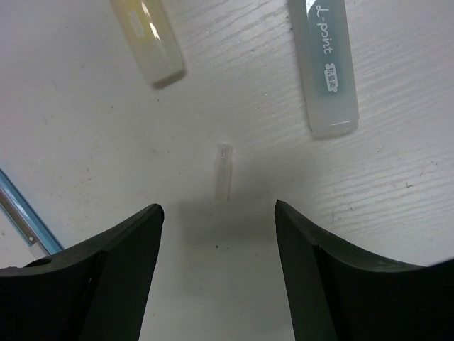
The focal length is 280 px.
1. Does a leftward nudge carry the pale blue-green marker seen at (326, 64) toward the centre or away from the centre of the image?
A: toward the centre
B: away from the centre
A
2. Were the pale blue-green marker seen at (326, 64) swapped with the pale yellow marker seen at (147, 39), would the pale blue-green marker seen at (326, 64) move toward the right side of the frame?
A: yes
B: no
B
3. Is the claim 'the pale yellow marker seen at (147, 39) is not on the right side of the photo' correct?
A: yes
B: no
A
